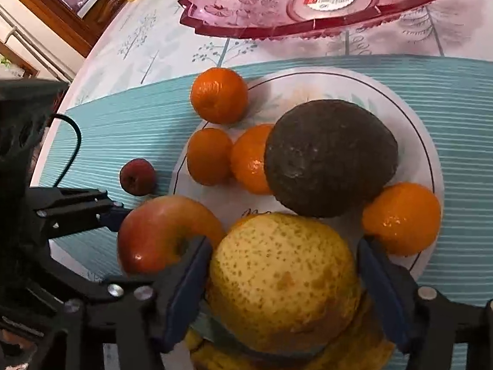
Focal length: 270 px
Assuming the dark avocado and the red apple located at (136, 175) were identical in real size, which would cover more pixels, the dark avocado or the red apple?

the dark avocado

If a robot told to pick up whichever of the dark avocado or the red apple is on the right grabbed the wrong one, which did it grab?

the red apple

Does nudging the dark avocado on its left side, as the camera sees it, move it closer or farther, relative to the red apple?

farther

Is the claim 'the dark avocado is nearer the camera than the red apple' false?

no

